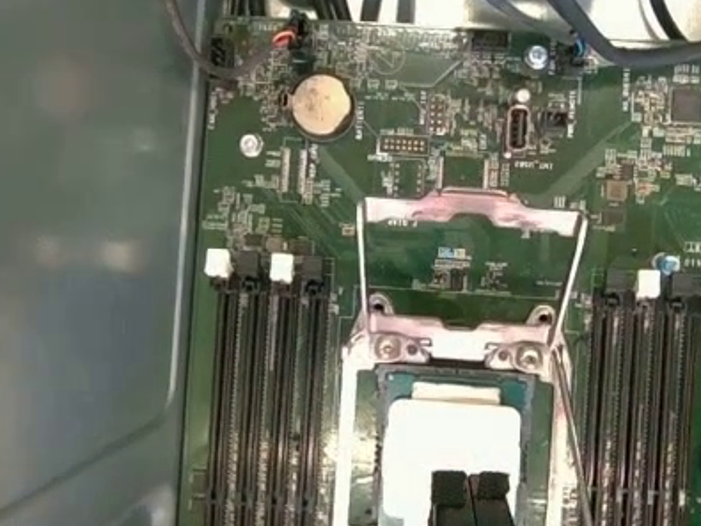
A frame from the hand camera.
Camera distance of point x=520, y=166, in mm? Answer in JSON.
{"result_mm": 230}
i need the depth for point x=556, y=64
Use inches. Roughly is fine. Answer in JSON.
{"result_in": 9}
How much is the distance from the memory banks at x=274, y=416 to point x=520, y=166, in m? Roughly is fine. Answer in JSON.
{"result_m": 0.12}
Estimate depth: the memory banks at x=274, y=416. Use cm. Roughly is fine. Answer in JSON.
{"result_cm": 24}
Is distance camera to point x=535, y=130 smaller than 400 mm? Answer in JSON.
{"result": true}
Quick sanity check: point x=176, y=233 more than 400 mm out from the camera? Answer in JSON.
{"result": false}
